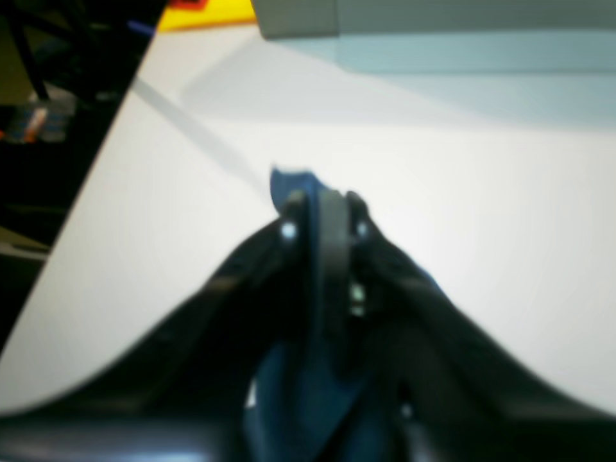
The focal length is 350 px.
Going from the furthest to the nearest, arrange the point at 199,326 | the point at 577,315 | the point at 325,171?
the point at 325,171 > the point at 577,315 > the point at 199,326

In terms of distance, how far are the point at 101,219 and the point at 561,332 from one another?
17.61 inches

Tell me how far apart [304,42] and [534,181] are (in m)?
0.324

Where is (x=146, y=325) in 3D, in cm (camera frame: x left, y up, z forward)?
(14.8, -8.7, 32.3)

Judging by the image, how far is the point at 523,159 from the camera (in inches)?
12.63

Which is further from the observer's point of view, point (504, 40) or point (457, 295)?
point (504, 40)

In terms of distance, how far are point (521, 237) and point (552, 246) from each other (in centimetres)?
2.5

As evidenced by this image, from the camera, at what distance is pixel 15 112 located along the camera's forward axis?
33.72 inches

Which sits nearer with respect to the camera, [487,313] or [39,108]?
[487,313]

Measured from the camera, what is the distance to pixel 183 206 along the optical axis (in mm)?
374

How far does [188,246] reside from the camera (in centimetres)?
35.1

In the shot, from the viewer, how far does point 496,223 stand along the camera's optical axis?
299 mm

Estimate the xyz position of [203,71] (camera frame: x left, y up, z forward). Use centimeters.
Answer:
(13.8, 21.1, 46.8)

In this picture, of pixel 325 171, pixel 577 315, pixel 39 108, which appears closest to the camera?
pixel 577 315

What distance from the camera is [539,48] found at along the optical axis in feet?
1.233

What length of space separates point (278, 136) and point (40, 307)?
30.1cm

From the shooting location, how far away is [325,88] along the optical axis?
1.345 feet

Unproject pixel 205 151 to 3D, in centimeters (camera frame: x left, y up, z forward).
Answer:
(11.7, 9.1, 40.4)

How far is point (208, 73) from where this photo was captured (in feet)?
1.522

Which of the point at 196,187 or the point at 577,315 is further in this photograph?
the point at 196,187

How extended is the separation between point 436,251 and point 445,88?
192mm

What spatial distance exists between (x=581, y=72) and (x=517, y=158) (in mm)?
134

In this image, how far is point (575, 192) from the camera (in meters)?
0.299
